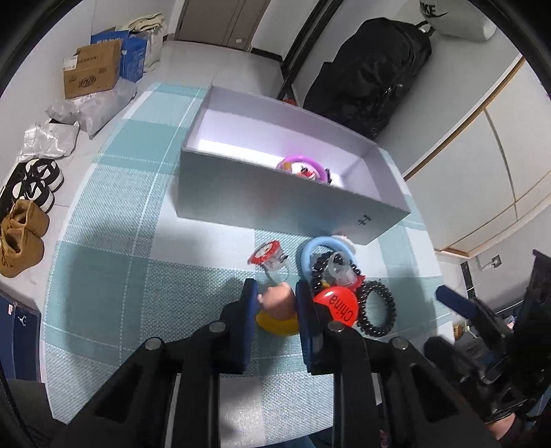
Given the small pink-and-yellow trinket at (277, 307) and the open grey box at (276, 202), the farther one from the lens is the open grey box.
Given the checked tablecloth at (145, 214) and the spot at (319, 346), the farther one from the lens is the checked tablecloth at (145, 214).
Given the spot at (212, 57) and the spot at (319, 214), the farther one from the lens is the spot at (212, 57).
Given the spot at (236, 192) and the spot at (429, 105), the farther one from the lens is the spot at (429, 105).
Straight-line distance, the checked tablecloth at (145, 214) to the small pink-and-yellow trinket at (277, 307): 4.4 in.
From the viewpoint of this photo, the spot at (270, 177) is 4.6 in away.
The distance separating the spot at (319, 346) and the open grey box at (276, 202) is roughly 3.6 in.
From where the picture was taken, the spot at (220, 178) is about 4.5 in away.
